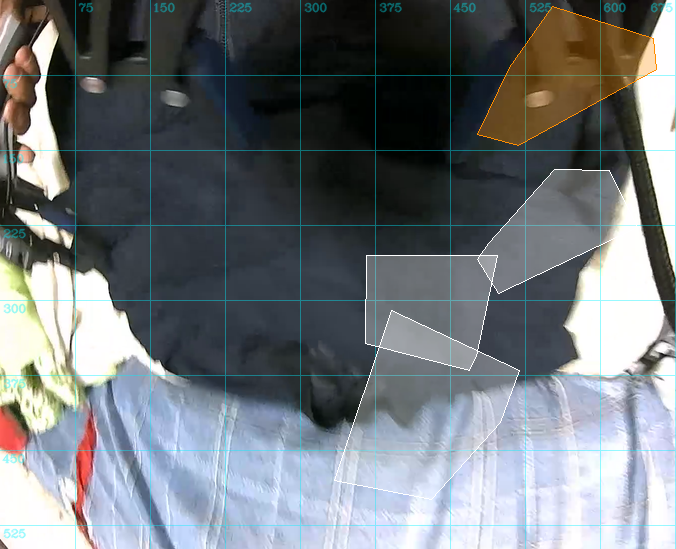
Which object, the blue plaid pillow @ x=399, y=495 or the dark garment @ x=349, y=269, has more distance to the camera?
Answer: the blue plaid pillow
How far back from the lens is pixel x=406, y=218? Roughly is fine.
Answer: approx. 18 cm
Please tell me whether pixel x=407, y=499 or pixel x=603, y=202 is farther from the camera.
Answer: pixel x=407, y=499
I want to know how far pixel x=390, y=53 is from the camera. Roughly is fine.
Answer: approx. 12 cm
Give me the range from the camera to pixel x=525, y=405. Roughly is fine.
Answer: approx. 27 cm
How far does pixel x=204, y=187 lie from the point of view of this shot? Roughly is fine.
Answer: approx. 19 cm
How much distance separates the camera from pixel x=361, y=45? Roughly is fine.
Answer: approx. 12 cm
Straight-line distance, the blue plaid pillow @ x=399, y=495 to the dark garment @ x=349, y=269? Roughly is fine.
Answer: approx. 24 cm
